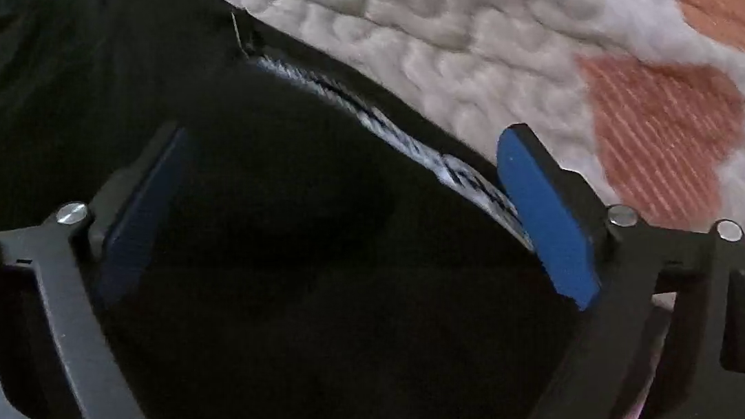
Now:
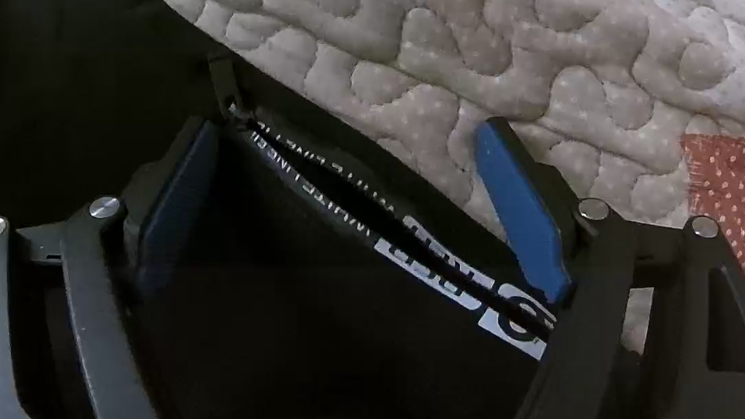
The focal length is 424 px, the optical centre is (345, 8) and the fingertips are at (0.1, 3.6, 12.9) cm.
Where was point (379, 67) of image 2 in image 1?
[352, 17]
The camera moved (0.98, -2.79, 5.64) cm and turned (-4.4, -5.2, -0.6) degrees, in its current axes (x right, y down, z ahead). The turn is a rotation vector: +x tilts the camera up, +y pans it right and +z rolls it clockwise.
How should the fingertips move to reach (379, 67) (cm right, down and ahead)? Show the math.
Same point in image 1: (352, 17)
Lens distortion: small
With the camera's turn undone = (352, 17) rotated by (4.4, 5.2, 0.6) degrees = (391, -15)
Shift in y = -15 - 67 = -82 px
Pixels from centre = -15 - 8 = -23 px
Depth = (focal length · move down - pixels from centre · move ahead) / shift = (424 · (-2.79) - (-23) · 5.64) / (-82) = (-1182.96 - (-129.72)) / (-82) = -1053.24 / (-82) = 12.8 cm
Right of the camera = (x - centre x) · depth / focal length = (379 - 345) · 12.8 / 424 = 1.0 cm
Down from the camera = (y - centre y) · depth / focal length = (67 - 8) · 12.8 / 424 = 1.8 cm
From the fingertips = (right, down, depth) - fingertips = (1.0, 1.8, 12.8) - (0.1, 3.6, 12.9) = (0.9, -1.8, -0.1) cm
Between the fingers? no
